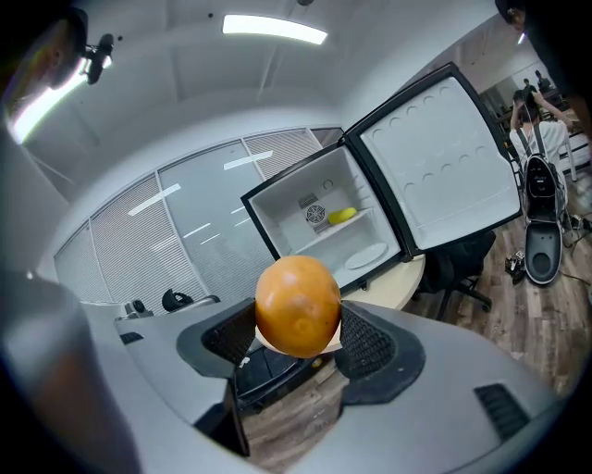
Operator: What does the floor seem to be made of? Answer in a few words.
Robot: Wood or wood-look planks
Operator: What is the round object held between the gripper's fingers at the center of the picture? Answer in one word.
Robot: Orange
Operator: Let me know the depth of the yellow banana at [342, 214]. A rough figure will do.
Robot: approximately 53 centimeters
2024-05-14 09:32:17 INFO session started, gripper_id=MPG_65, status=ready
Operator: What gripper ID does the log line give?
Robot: The log line gives the gripper ID as MPG_65.
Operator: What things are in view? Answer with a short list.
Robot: Orange, gripper, open mini fridge, yellow item, white plate, table, chair, people
